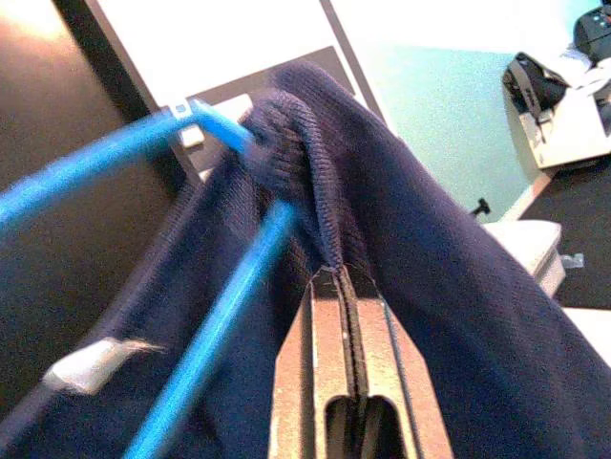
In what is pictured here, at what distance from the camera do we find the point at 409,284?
0.10 m

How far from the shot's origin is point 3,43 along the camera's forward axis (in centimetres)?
91.1

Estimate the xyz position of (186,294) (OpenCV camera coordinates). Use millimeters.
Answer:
(-32, 20, 101)

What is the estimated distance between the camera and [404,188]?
0.10 metres

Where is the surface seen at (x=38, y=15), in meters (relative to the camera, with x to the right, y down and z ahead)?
(-0.659, -0.499, 0.944)

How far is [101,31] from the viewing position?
1.00 metres

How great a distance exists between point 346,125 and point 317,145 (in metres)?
0.01

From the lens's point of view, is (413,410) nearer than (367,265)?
Yes

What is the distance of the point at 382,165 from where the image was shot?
10.1 cm

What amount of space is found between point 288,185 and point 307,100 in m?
0.02

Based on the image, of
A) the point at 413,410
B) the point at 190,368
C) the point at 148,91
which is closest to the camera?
the point at 413,410

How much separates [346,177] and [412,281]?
33mm

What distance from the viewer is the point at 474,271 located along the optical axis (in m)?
0.10

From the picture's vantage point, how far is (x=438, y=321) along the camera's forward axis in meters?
0.10

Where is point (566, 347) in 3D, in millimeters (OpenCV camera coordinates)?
(69, 34, 101)

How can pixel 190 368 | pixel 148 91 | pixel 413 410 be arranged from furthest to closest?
pixel 148 91
pixel 190 368
pixel 413 410

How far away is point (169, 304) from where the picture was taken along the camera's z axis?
0.10 meters

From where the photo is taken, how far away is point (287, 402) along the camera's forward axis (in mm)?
62

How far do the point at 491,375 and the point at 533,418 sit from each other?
0.59 inches

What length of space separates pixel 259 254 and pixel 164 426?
0.143ft

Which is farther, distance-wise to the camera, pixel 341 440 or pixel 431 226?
pixel 431 226

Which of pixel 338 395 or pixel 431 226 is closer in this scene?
pixel 338 395
